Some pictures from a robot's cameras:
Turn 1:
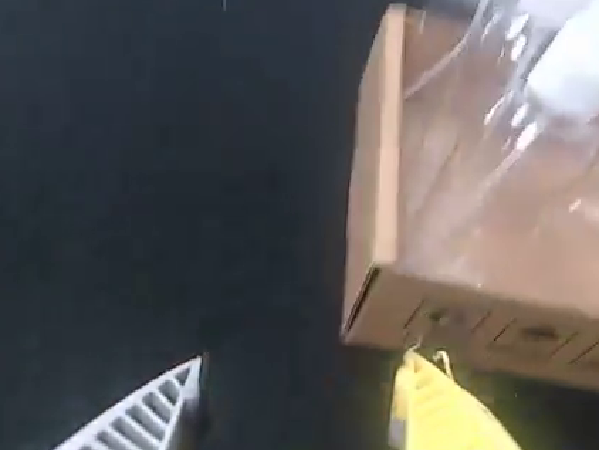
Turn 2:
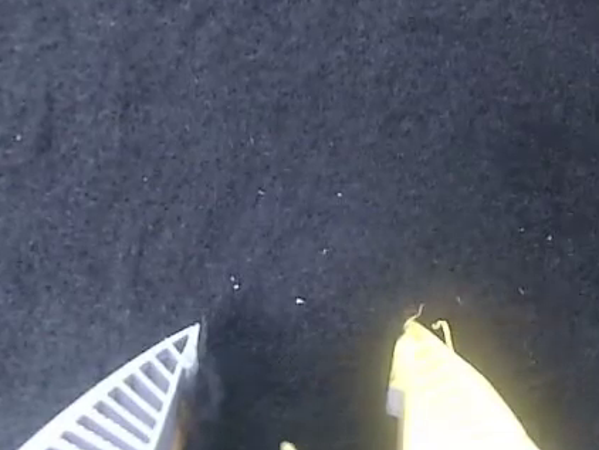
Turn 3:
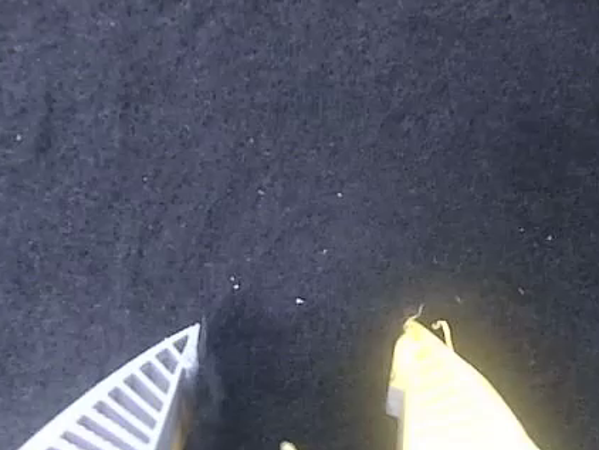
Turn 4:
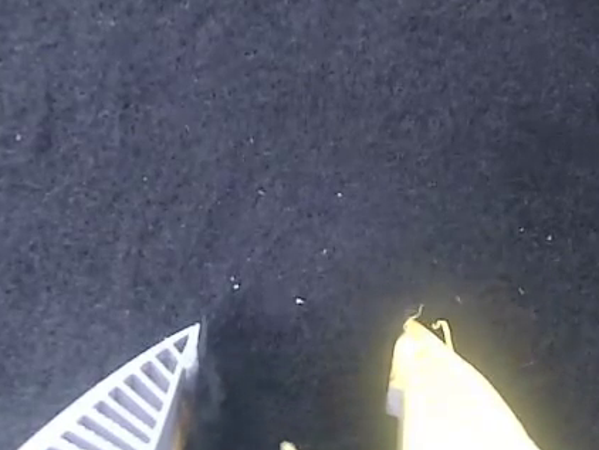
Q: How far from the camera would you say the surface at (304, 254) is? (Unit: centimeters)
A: 13.5 centimeters
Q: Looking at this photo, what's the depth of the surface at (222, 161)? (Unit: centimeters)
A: 13.5 centimeters
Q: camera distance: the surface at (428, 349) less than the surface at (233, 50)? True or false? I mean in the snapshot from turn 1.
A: true
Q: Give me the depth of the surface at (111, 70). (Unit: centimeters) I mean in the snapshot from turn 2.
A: 13.5 centimeters
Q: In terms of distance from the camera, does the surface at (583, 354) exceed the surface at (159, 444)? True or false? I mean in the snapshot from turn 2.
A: true
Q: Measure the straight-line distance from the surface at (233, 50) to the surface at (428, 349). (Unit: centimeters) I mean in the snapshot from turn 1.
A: 17.7 centimeters
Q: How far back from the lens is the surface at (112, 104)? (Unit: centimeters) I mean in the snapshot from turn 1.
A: 28.5 centimeters
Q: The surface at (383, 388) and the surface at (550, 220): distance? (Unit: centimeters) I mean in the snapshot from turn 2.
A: 5.1 centimeters
